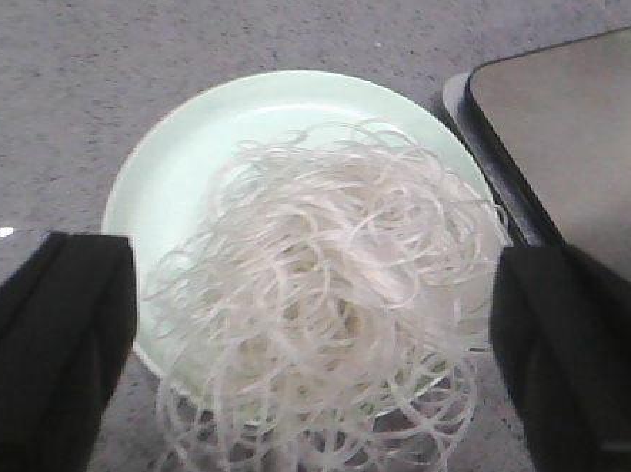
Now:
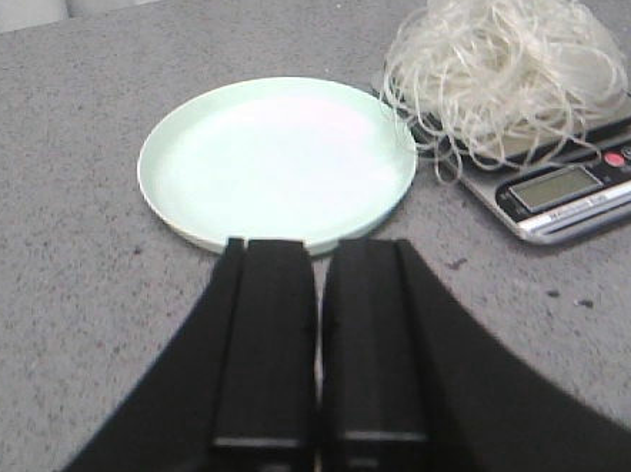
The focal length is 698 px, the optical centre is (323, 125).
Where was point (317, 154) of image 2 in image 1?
hidden
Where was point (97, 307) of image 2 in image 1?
out of view
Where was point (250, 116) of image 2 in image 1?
[270, 128]
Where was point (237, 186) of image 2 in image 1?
hidden
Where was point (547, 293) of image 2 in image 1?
out of view
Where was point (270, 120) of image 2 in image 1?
[297, 139]
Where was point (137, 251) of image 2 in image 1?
hidden
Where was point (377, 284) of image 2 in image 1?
on the gripper
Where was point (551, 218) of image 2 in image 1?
out of view
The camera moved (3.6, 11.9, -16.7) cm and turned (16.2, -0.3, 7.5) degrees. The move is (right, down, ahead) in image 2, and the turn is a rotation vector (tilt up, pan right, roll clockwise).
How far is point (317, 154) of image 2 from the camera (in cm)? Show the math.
Match in image 1: hidden, so can't triangulate
Depth ≈ 49.4 cm
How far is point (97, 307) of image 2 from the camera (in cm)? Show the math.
Match in image 1: out of view, so can't triangulate
Depth ≈ 39.0 cm
